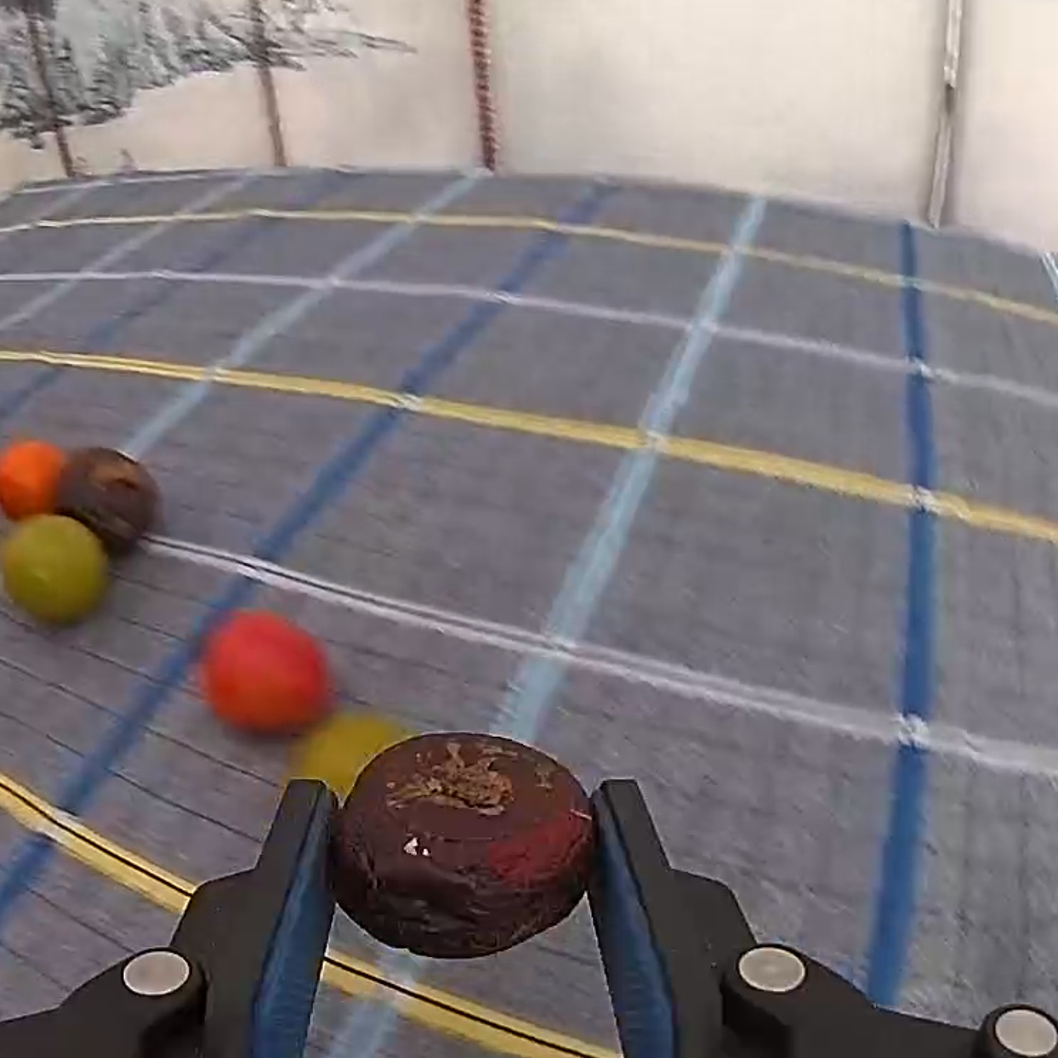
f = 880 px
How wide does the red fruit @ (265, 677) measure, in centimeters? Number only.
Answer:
3.5
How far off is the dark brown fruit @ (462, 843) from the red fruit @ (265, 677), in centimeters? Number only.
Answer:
13.5
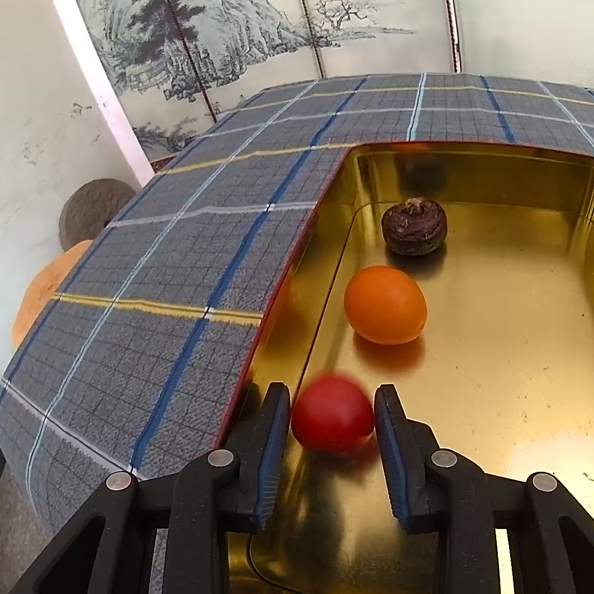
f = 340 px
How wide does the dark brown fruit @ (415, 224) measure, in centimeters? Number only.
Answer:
3.8
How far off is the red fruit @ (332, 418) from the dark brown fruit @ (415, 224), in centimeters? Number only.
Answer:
12.4
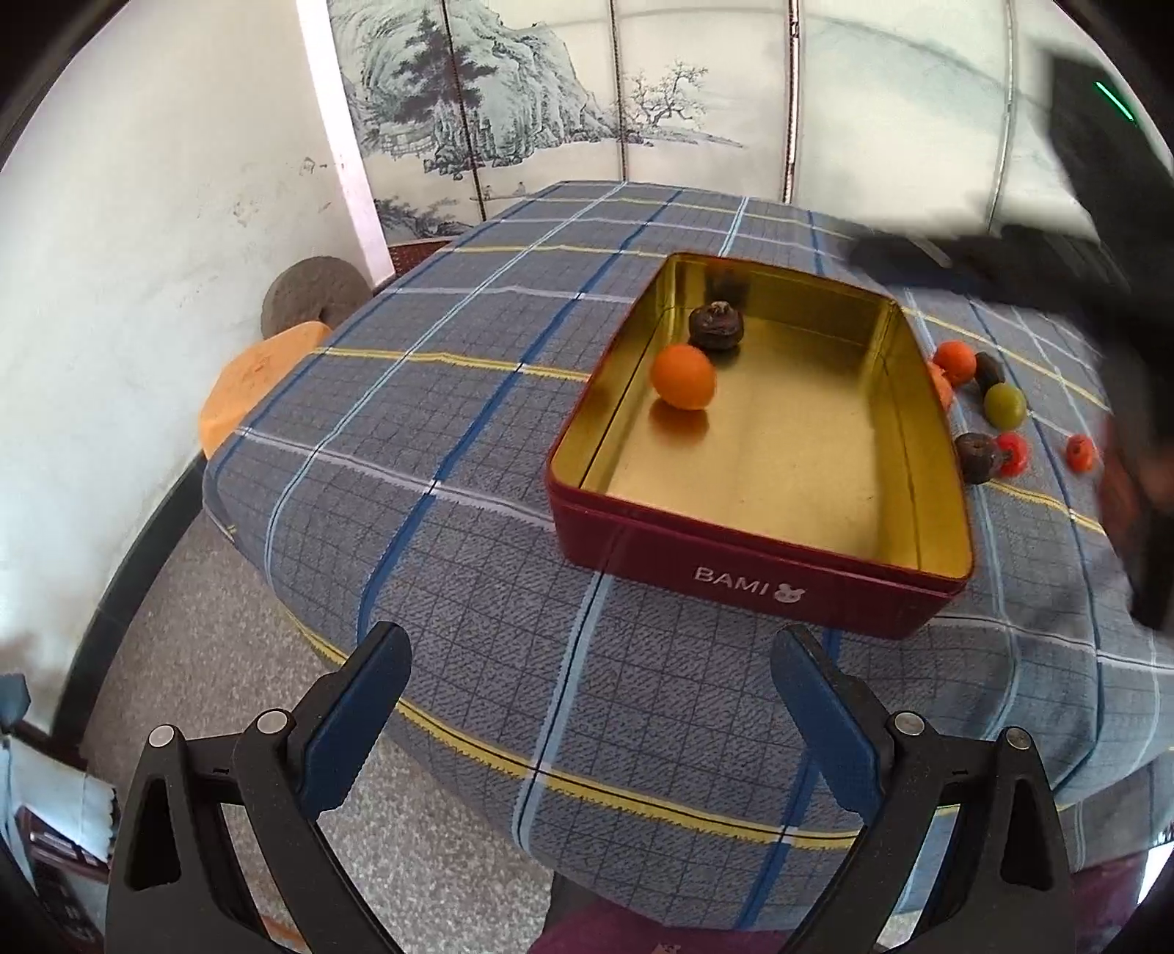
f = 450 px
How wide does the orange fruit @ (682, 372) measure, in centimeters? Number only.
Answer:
3.7
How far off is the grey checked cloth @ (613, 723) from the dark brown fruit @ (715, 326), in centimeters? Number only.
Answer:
24.3
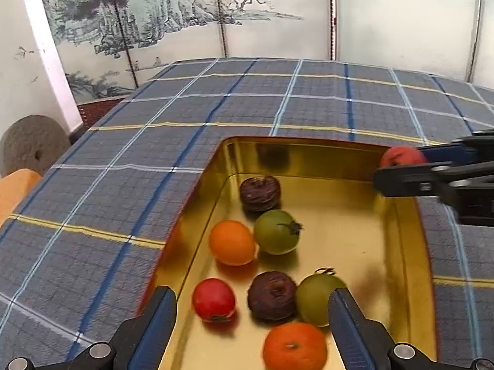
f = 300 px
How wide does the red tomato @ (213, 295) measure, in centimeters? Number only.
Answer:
2.9
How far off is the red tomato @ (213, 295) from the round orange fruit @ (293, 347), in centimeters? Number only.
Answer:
6.4
